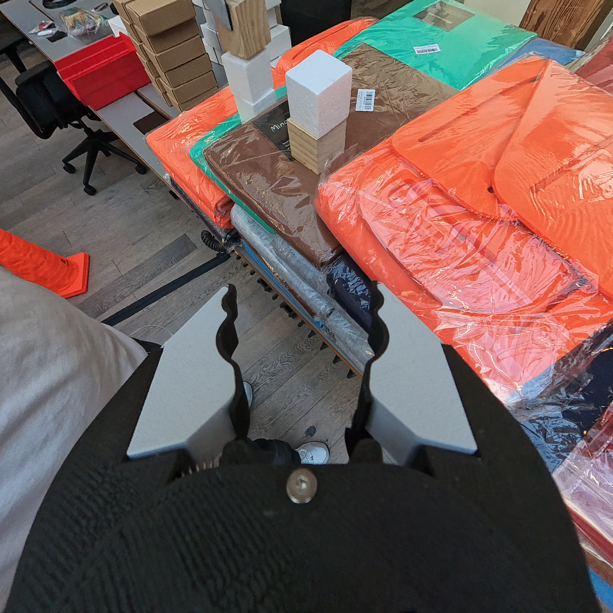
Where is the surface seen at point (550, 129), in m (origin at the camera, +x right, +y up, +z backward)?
(0.232, 0.168, -0.246)

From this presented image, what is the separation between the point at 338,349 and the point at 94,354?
347 millimetres

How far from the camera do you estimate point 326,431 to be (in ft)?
3.609

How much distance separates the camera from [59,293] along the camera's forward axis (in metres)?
1.505

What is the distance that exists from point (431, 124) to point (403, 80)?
0.200 m

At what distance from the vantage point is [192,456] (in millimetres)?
62

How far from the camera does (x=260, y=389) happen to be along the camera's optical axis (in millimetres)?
1198

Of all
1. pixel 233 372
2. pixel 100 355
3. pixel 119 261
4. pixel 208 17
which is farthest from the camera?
pixel 119 261

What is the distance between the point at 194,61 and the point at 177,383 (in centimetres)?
112.6

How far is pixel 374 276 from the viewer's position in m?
0.255

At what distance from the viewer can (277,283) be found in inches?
20.54

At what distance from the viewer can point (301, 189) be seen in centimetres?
33.7

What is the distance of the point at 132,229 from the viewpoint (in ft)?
5.652

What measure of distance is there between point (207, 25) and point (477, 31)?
936 millimetres

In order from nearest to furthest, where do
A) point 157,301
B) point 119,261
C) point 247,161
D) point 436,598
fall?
1. point 436,598
2. point 247,161
3. point 157,301
4. point 119,261

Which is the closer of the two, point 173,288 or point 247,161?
point 247,161

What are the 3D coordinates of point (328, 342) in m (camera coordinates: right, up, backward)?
(0.041, -0.070, -0.488)

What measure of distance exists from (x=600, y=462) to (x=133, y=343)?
53.3cm

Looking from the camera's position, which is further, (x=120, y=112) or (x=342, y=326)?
(x=120, y=112)

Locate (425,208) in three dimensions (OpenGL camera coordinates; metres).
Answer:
(0.109, 0.090, -0.238)

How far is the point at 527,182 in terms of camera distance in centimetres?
22.3

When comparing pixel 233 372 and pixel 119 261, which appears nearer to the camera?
pixel 233 372

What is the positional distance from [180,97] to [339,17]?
0.827 meters
